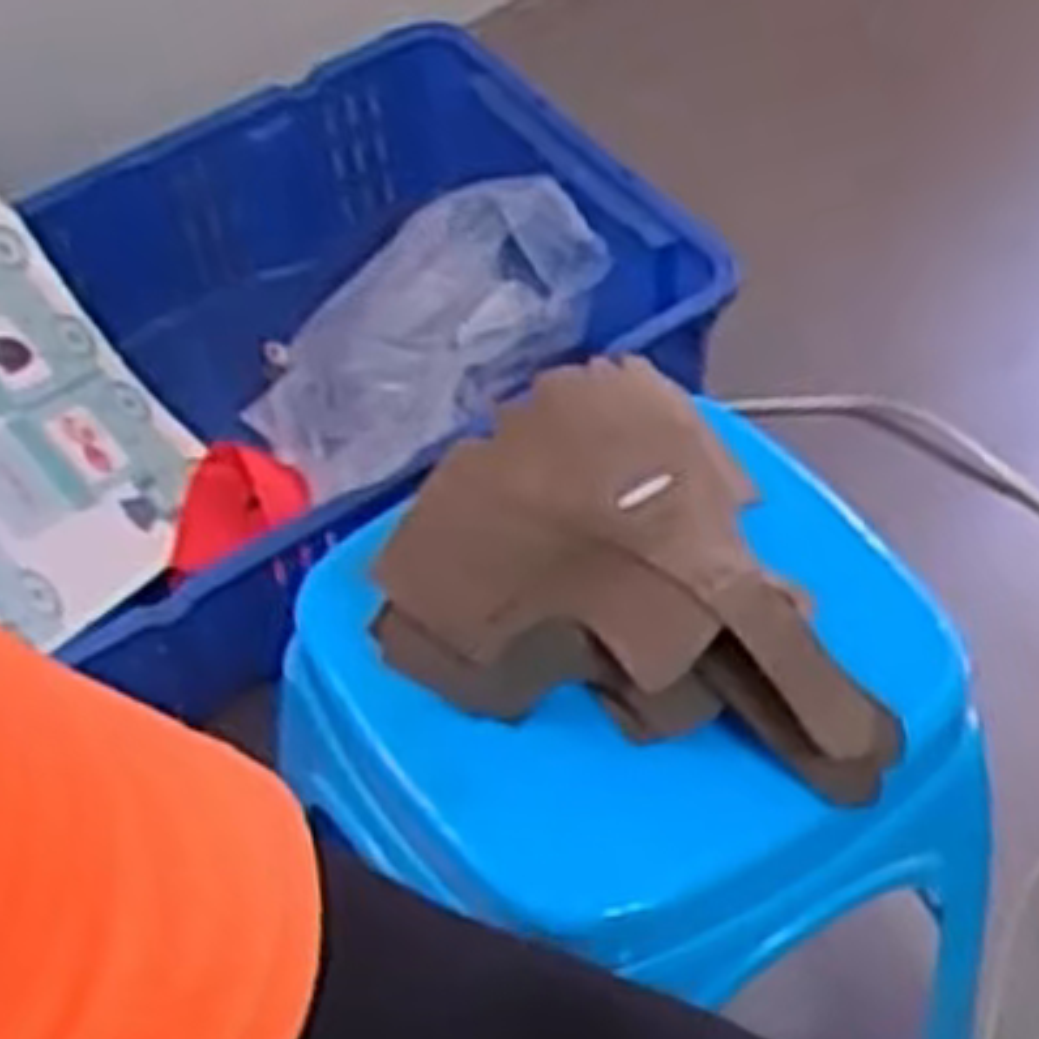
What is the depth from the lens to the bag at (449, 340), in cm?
168.9
